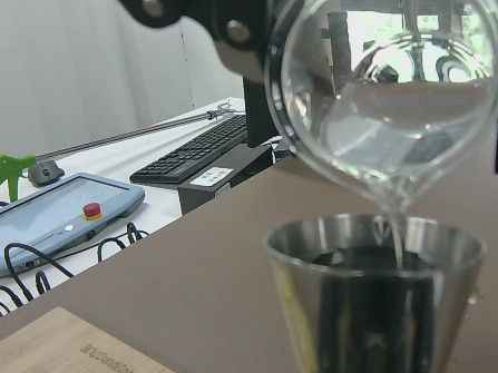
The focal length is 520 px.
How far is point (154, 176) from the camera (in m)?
1.117
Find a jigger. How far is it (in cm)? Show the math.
Position in the image: (373, 324)
Endpoints: (284, 311), (464, 311)
Apparent size = 464 − 284 = 180 px
True size ≈ 3.5 cm
Distance = focal length × true size ÷ apparent size = 520 × 3.5 ÷ 180 = 10.1 cm
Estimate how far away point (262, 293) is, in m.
0.584
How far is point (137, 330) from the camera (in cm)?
54.0
